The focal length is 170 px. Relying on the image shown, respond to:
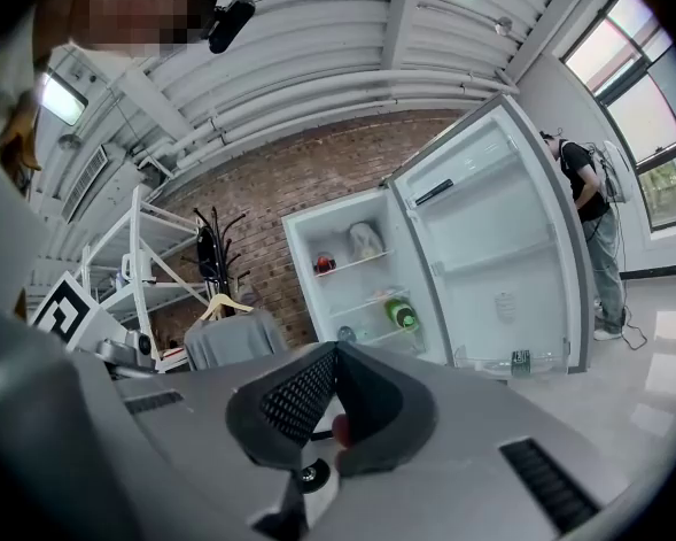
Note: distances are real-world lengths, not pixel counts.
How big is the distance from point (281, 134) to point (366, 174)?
0.865m

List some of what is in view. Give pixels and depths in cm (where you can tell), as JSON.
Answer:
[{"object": "bottle", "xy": [399, 312], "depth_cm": 76.6}, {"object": "person", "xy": [590, 200]}]

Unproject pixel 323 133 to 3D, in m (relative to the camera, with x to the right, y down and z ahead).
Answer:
(-0.132, -1.217, 1.293)

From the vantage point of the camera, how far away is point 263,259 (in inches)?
48.46

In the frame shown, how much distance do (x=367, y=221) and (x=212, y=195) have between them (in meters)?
1.404

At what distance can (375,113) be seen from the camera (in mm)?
1294

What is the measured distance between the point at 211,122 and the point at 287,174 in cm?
73.7

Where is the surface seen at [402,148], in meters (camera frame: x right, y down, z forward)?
(0.563, -1.054, 1.263)

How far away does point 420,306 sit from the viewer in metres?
0.722

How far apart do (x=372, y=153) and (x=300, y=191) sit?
0.690 metres

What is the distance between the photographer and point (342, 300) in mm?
1070

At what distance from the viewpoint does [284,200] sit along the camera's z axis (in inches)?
49.48

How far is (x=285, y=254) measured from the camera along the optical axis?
4.029ft

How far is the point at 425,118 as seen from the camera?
1277 mm

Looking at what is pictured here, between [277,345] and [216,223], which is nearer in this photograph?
[277,345]

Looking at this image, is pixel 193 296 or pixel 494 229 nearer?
pixel 494 229

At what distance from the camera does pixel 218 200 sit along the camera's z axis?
50.28 inches

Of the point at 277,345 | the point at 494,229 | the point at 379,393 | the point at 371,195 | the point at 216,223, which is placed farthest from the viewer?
the point at 216,223
